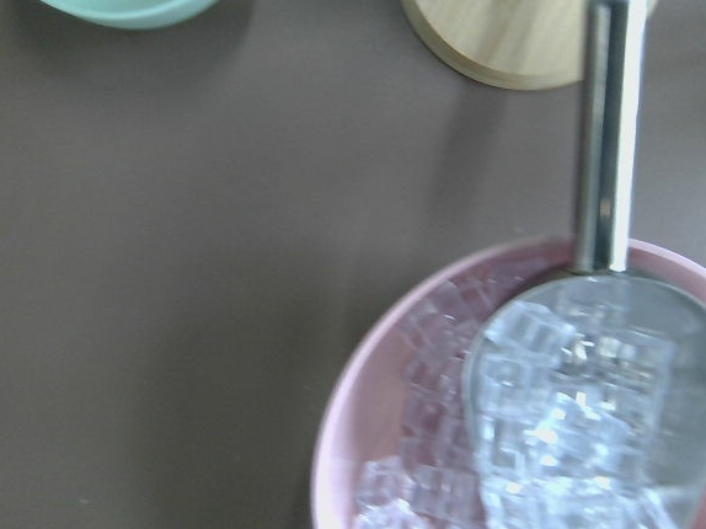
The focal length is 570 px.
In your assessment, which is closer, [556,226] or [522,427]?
[522,427]

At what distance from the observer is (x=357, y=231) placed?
1.045 ft

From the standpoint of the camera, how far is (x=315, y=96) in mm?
318

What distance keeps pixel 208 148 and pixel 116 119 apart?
5.3 cm

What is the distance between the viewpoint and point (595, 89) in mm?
189

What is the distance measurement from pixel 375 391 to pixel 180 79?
0.201 metres

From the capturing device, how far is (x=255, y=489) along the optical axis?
0.321 m

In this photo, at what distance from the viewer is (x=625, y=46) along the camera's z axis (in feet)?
0.603

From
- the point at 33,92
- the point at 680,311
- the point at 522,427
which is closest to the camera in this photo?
the point at 680,311

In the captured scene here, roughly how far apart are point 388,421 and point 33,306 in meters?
0.205

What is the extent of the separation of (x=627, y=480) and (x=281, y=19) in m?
0.285

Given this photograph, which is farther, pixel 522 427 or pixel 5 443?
pixel 5 443

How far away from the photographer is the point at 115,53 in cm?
31.7

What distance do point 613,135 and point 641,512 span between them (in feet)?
0.496

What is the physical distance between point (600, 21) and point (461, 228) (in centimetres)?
14.8

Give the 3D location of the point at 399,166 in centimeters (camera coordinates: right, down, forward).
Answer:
(2.6, -5.5, 31.8)

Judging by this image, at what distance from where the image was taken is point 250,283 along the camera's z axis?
0.319 m

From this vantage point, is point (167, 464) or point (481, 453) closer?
point (481, 453)

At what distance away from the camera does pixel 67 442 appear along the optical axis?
0.320m

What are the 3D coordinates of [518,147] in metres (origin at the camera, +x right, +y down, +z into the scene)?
(0.093, -0.066, 0.318)

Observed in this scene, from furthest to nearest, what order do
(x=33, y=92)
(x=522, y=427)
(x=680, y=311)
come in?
1. (x=33, y=92)
2. (x=522, y=427)
3. (x=680, y=311)

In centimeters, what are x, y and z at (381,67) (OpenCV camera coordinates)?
(1.6, -11.1, 31.8)

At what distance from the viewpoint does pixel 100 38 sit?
317mm
